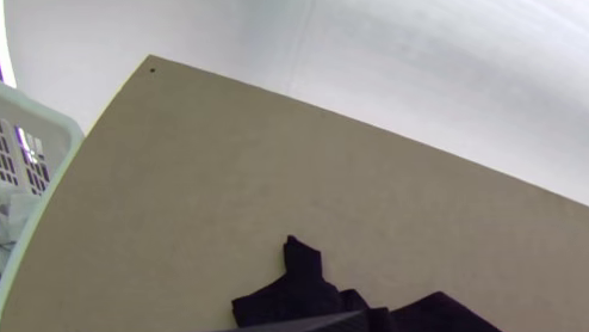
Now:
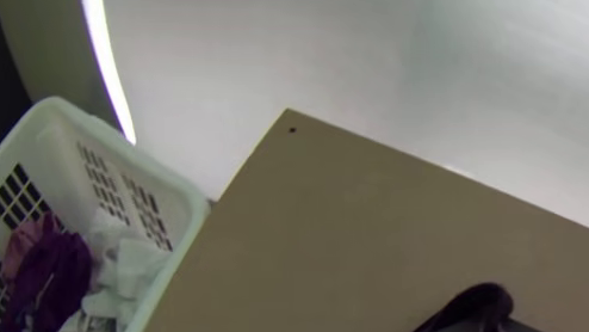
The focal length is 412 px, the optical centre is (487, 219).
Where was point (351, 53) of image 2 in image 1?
[200, 2]
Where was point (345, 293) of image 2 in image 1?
[187, 187]
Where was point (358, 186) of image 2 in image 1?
[201, 108]
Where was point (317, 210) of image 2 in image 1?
[168, 128]
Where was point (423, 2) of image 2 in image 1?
out of view
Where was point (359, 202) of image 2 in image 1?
[201, 119]
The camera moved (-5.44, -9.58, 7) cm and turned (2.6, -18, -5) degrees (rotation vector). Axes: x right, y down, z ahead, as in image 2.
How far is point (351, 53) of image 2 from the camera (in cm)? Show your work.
Match in image 1: (200, 2)
Lens distortion: too large to triangulate
Estimated depth ≈ 38.5 cm
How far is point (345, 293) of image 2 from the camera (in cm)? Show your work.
Match in image 1: (187, 187)
Lens distortion: too large to triangulate
Estimated depth ≈ 32.3 cm
